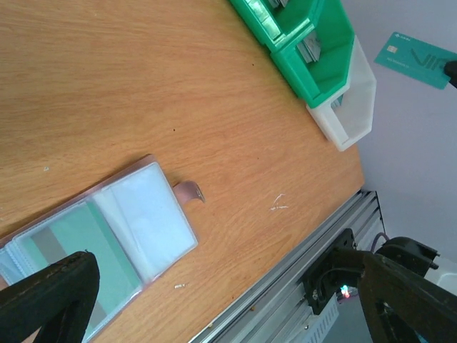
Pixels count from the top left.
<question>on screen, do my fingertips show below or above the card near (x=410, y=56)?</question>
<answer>Below</answer>
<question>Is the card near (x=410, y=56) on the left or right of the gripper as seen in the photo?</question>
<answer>right</answer>
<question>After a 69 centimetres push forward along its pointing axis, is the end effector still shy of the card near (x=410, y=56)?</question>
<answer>No</answer>
